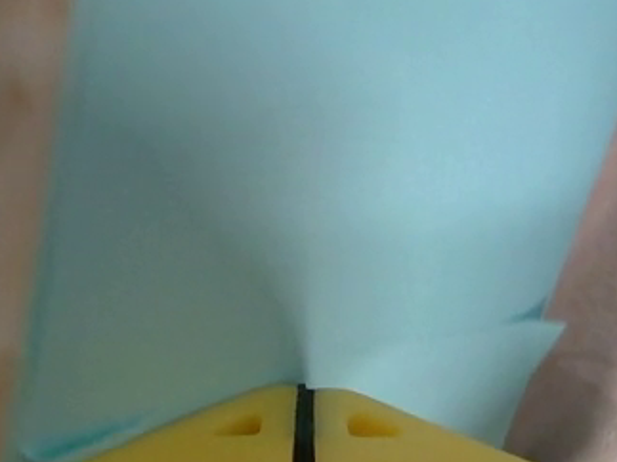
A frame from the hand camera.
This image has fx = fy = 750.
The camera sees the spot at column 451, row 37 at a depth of 0.091 meters.
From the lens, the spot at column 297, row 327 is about 0.093 meters away.
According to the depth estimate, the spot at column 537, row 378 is 0.157 meters from the camera.
